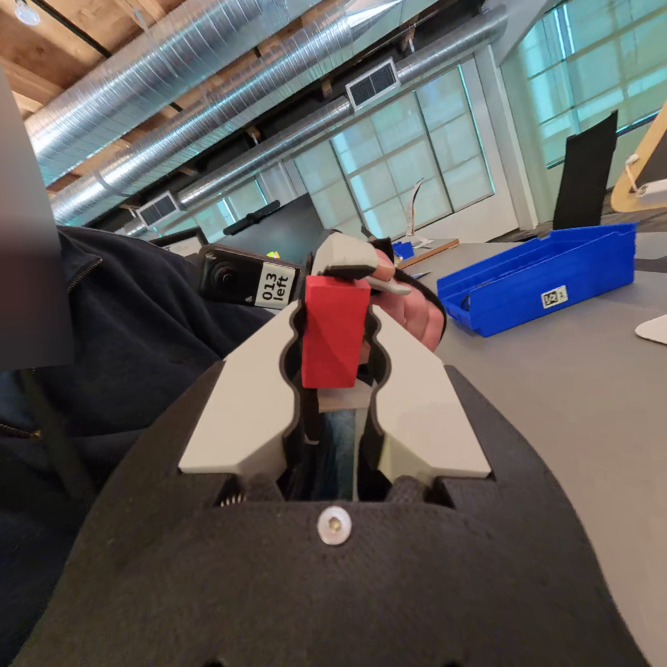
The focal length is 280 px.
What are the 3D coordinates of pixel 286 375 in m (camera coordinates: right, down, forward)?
(-0.016, 0.014, 0.093)

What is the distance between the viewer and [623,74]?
4.00 m

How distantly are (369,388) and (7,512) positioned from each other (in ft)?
0.87

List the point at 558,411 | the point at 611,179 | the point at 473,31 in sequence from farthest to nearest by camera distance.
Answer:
the point at 611,179
the point at 473,31
the point at 558,411

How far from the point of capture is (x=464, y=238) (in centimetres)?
497.6

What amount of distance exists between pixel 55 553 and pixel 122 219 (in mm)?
6327

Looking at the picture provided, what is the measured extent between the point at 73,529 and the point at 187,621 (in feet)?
0.89

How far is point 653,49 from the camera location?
12.668 ft

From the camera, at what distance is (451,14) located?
381.2 cm

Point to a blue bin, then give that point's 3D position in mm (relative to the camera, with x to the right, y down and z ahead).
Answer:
[541, 281], at (368, -92, 495)

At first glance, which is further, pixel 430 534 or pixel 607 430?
pixel 607 430

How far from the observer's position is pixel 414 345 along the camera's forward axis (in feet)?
0.34

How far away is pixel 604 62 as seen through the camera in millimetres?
4010

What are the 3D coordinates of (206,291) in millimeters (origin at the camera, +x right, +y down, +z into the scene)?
(-100, -33, 221)

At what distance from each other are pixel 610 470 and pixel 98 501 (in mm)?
346

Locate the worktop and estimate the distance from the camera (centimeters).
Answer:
[541, 379], 37.3 centimeters

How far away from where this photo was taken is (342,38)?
2671 millimetres

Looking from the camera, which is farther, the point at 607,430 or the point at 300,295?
the point at 607,430

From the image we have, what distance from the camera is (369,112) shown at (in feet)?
15.27
